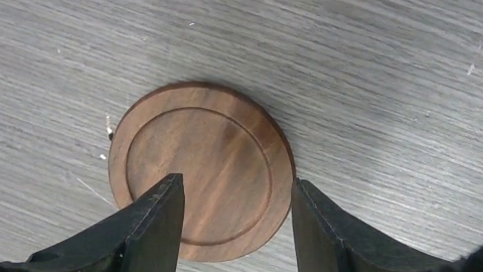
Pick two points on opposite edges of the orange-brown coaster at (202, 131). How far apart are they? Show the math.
Actual size ≈ 8.7 cm
Edge pixels: (130, 109), (278, 228)
Apparent size = √((278 − 130)² + (228 − 109)²) = 190 px
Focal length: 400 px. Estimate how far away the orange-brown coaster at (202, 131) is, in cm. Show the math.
Depth = focal length × actual size ÷ apparent size = 400 × 8.7 ÷ 190 = 18.3 cm
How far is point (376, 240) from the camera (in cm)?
8.7
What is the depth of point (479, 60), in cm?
15.8
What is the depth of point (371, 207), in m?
0.183
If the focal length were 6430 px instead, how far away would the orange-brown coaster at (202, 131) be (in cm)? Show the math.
Depth = focal length × actual size ÷ apparent size = 6430 × 8.7 ÷ 190 = 294.4 cm
